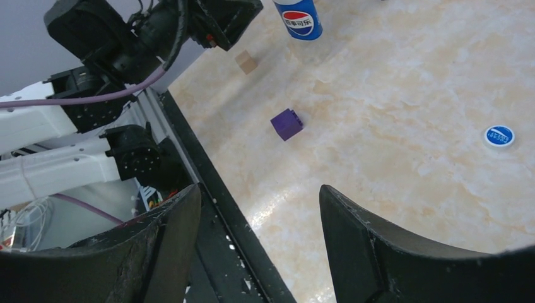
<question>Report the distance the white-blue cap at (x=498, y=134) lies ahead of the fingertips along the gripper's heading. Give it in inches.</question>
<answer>5.8 in</answer>
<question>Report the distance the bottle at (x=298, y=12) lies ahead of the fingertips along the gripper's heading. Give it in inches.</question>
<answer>13.3 in</answer>
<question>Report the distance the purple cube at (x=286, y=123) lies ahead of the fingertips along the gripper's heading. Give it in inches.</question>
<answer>9.7 in</answer>
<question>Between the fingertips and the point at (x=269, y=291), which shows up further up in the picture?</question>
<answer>the fingertips</answer>
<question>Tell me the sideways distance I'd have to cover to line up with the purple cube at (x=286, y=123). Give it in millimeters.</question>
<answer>36 mm to the right</answer>
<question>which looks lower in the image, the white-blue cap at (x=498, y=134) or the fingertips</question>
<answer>the fingertips</answer>
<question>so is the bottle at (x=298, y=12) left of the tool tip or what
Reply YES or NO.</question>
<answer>NO</answer>
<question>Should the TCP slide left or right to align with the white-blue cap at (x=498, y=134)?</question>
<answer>right</answer>
